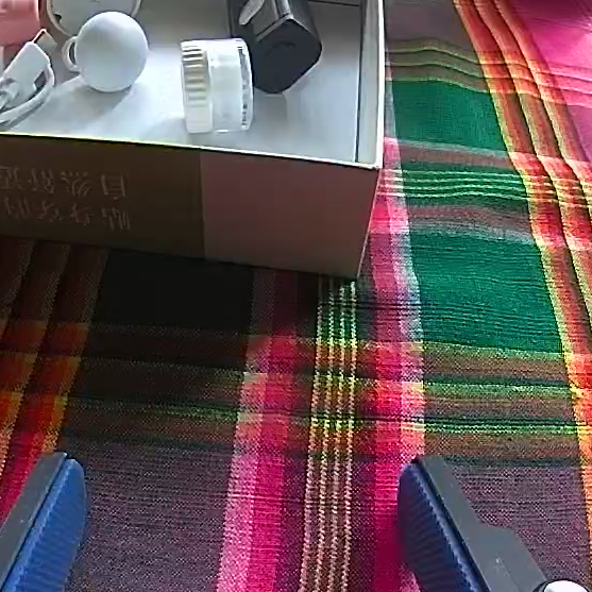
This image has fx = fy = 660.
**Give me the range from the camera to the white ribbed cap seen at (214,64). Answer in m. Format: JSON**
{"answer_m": 0.17}

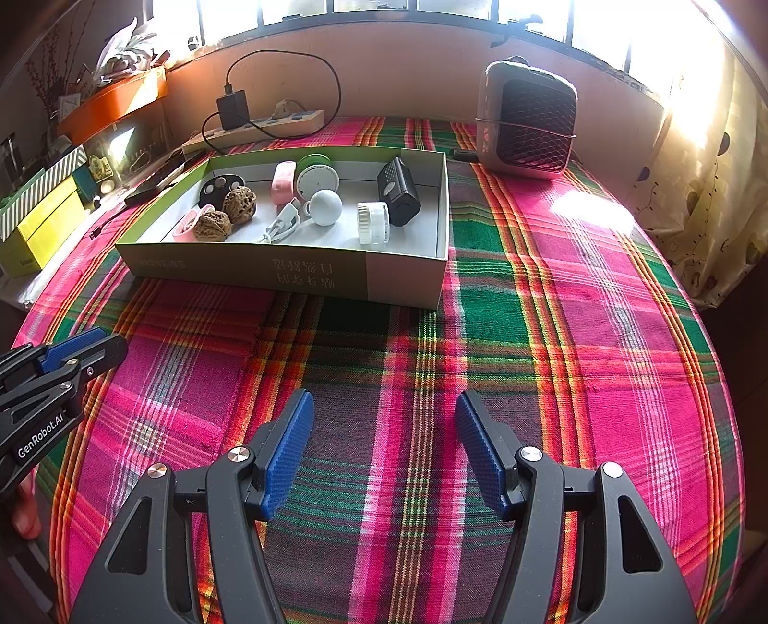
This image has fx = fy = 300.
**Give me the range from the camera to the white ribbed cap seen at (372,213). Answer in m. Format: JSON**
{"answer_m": 0.17}

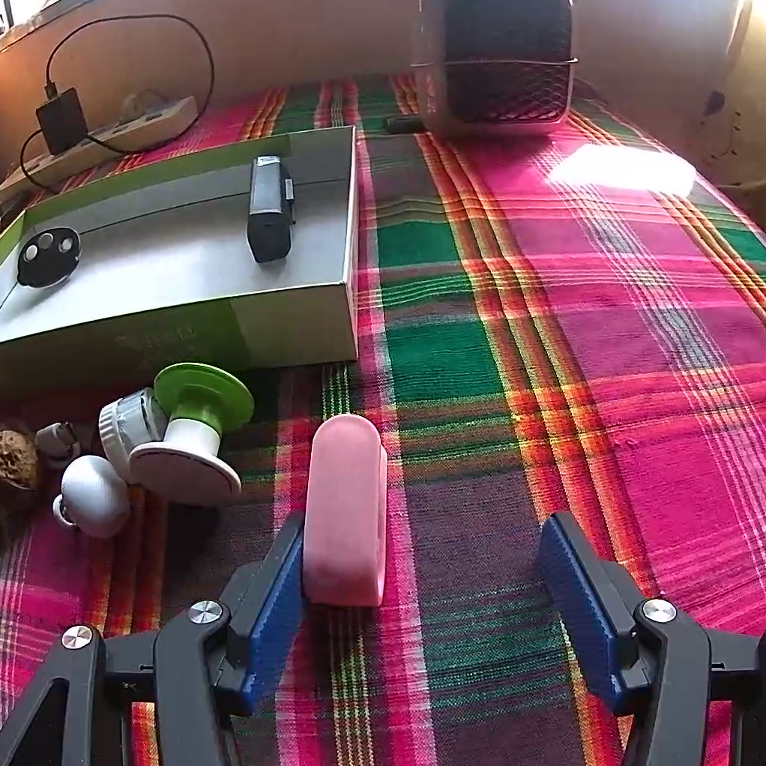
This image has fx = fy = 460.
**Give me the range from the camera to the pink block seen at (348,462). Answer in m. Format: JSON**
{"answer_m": 0.11}

